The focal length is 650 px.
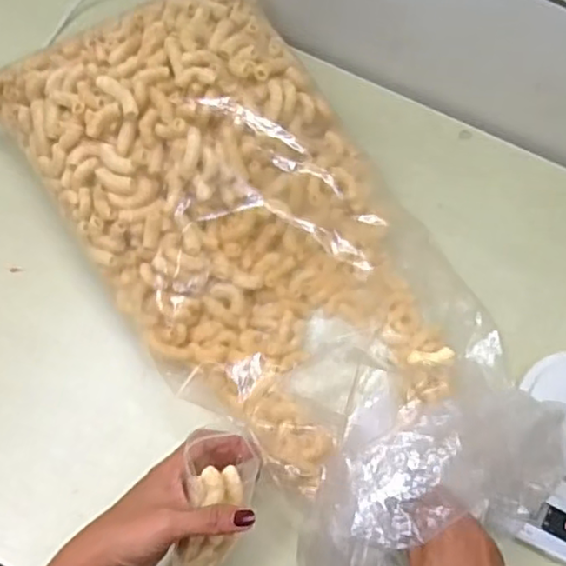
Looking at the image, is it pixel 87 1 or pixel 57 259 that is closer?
pixel 57 259

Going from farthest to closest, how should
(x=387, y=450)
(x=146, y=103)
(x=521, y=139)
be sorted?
1. (x=521, y=139)
2. (x=146, y=103)
3. (x=387, y=450)

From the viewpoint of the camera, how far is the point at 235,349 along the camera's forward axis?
0.60 m

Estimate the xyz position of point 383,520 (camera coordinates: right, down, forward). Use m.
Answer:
(0.063, 0.149, 0.402)

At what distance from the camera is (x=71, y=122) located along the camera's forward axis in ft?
1.87

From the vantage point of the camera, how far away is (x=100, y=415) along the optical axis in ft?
1.95

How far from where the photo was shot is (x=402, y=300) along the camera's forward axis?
2.037 ft

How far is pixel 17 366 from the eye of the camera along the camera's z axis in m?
0.62

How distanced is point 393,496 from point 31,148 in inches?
17.23

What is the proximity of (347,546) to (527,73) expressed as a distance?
1.582 feet

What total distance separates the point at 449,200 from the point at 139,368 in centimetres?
36.1

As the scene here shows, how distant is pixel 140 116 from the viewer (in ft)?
1.84

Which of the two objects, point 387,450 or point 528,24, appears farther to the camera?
point 528,24

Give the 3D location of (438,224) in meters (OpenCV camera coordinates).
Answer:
(0.163, -0.061, 0.680)

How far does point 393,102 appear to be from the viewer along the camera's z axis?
727 millimetres

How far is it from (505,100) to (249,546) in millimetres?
506

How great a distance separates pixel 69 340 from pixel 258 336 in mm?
182

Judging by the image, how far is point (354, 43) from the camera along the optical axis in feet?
2.26

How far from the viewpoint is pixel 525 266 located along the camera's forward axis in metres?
0.67

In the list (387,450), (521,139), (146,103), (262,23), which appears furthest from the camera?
(521,139)

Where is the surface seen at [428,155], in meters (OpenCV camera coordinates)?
(0.157, -0.138, 0.704)

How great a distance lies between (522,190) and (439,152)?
0.10 m

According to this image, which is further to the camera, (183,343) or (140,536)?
(183,343)
